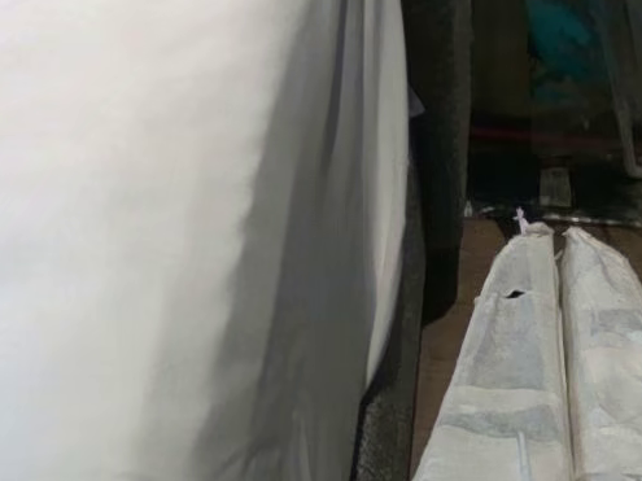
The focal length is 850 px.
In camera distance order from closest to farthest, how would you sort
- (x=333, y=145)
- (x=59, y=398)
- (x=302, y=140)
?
1. (x=59, y=398)
2. (x=302, y=140)
3. (x=333, y=145)

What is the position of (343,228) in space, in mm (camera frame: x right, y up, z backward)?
(10, 5, -368)

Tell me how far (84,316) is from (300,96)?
11.7 cm

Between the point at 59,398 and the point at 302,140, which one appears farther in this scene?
the point at 302,140

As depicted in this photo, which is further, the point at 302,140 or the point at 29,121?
the point at 302,140

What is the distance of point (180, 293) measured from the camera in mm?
241

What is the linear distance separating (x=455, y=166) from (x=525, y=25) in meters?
0.126

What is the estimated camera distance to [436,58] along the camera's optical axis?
551 mm

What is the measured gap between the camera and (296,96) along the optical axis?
11.99 inches

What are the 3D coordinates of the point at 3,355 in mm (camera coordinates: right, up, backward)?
(-76, -29, -222)

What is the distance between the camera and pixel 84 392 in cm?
21.9

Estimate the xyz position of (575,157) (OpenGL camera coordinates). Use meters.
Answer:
(0.285, 0.094, -0.923)

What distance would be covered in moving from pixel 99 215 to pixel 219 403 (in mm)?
61

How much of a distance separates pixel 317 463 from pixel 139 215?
12.9 centimetres

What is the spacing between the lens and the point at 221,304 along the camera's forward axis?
247 mm

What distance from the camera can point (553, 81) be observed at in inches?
26.85

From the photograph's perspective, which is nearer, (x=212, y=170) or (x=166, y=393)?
(x=166, y=393)

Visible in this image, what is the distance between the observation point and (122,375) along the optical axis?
0.224 meters

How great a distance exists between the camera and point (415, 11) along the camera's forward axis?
1.679ft

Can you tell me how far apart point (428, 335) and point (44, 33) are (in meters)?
0.620

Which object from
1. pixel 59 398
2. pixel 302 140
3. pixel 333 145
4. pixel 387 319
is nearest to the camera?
pixel 59 398

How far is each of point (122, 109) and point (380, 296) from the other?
22.3cm

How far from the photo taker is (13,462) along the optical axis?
0.208m
